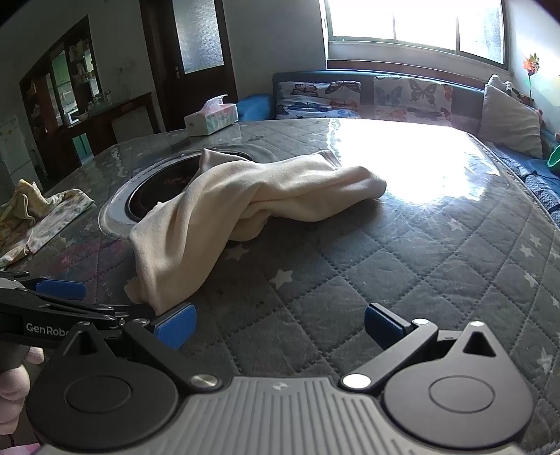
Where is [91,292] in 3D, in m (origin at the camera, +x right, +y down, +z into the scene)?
(-0.212, 0.056, 0.230)

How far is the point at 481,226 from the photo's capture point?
240 millimetres

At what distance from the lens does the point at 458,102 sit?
1.402 meters

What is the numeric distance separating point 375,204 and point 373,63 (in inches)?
92.13

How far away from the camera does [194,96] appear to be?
2263 millimetres

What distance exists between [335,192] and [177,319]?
0.204 metres

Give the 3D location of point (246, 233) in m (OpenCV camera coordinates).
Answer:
(-0.034, -0.009, 0.254)

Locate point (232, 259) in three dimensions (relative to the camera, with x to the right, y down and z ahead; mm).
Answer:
(-47, 17, 246)

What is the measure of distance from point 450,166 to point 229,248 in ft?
1.265

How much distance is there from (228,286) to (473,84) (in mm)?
2859

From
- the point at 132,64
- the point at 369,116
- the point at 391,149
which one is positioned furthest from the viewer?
the point at 132,64

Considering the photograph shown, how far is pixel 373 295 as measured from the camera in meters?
0.195

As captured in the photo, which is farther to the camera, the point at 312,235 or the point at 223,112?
the point at 223,112

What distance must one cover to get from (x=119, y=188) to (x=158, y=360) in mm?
497

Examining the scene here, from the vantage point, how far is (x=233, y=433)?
1.60 inches

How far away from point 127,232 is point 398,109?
1856 millimetres

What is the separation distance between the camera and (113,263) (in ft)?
0.865

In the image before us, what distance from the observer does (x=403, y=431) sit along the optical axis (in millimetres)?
38

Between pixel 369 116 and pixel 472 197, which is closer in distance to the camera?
pixel 472 197

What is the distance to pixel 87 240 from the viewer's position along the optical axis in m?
0.310

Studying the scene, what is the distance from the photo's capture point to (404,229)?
0.251 metres

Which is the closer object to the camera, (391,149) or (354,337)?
(354,337)

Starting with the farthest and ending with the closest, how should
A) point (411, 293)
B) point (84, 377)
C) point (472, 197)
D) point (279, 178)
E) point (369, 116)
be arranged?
1. point (369, 116)
2. point (472, 197)
3. point (279, 178)
4. point (411, 293)
5. point (84, 377)
